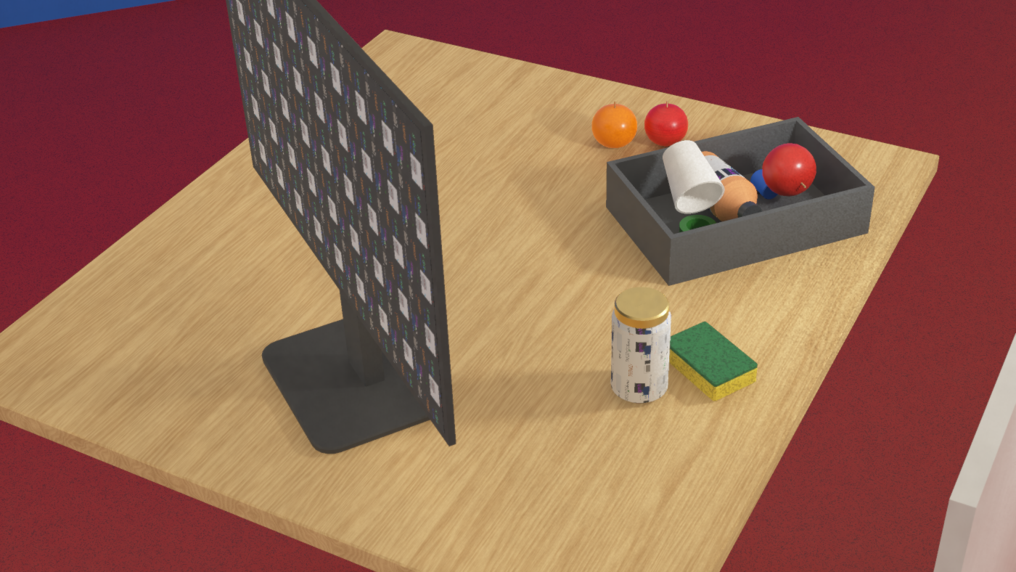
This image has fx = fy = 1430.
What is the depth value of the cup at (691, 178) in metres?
~1.9 m
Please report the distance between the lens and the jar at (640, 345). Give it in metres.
~1.6 m
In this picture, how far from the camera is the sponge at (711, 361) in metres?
~1.7 m
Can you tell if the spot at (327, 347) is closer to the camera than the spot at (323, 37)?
no
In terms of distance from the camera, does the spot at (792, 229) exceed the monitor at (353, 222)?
yes
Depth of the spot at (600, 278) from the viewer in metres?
~1.9 m
